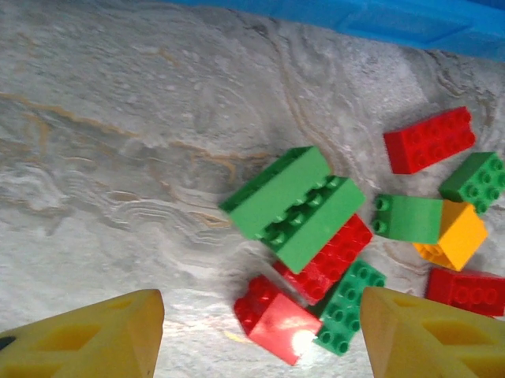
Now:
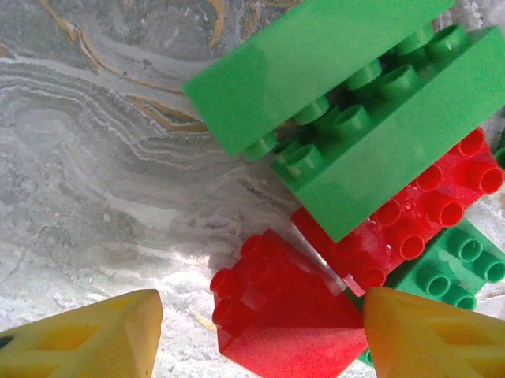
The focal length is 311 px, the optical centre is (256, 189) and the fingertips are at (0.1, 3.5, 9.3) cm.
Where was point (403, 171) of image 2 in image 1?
[323, 238]
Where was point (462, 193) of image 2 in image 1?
[354, 245]
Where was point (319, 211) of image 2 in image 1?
[287, 260]
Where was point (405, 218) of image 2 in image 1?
[328, 260]
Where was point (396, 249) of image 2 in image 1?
[327, 276]
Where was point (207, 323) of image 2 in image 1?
[229, 334]
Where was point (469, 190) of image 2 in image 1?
[357, 243]
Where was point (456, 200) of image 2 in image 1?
[351, 249]
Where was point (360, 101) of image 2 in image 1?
[300, 209]
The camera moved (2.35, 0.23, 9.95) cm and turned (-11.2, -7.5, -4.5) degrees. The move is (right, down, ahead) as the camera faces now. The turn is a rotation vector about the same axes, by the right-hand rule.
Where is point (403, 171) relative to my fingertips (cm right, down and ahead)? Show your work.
In image 1: (323, 238)
Lens distortion: small
With the camera's turn undone = (323, 238) rotated by (11.2, 7.5, 4.5) degrees = (364, 184)
Parallax in x = 364 - 403 = -39 px
Pixels from centre = 364 - 256 = 108 px
Depth = (focal length * move right - pixels from centre * move ahead) / parallax = (311 * 2.35 - 108 * 9.95) / (-39) = (730.85 - 1074.6) / (-39) = -343.75 / (-39) = 8.8 cm
Right of the camera = (x - centre x) * depth / focal length = (403 - 256) * 8.8 / 311 = 4.2 cm
Down from the camera = (y - centre y) * depth / focal length = (171 - 189) * 8.8 / 311 = -0.5 cm
Offset = (right, down, depth) - fingertips = (4.2, -0.5, 8.8) - (0.1, 3.5, 9.3) = (4.1, -4.0, -0.5) cm
Between the fingers? no
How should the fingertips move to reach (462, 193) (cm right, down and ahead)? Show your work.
In image 1: (354, 245)
Lens distortion: small
With the camera's turn undone = (354, 245) rotated by (11.2, 7.5, 4.5) degrees = (396, 194)
Parallax in x = 396 - 462 = -66 px
Pixels from centre = 396 - 256 = 140 px
Depth = (focal length * move right - pixels from centre * move ahead) / parallax = (311 * 2.35 - 140 * 9.95) / (-66) = (730.85 - 1393) / (-66) = -662.15 / (-66) = 10.0 cm
Right of the camera = (x - centre x) * depth / focal length = (462 - 256) * 10.0 / 311 = 6.6 cm
Down from the camera = (y - centre y) * depth / focal length = (193 - 189) * 10.0 / 311 = 0.1 cm
Offset = (right, down, depth) - fingertips = (6.6, 0.1, 10.0) - (0.1, 3.5, 9.3) = (6.5, -3.4, 0.7) cm
Between the fingers? no
